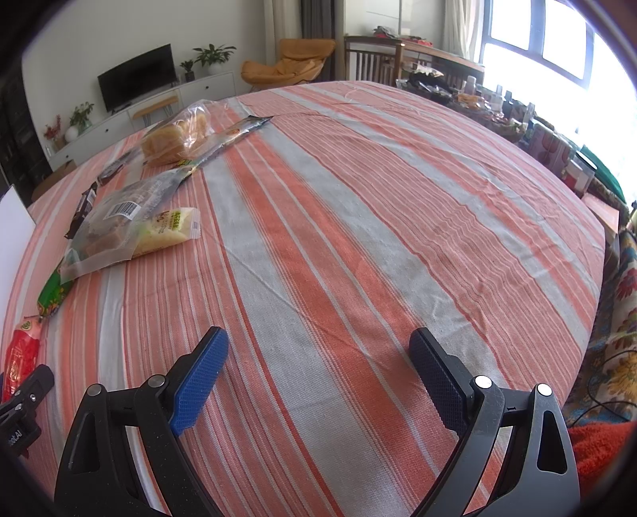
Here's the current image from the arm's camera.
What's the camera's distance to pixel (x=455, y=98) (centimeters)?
~54.9 centimeters
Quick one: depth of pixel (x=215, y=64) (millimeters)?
~1812 millimeters
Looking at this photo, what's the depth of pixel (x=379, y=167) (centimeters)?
~21.9 centimeters
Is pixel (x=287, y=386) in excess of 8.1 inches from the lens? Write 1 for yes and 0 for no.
0
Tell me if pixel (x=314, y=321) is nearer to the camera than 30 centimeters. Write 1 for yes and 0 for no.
1
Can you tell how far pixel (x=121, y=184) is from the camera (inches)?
~9.3 inches
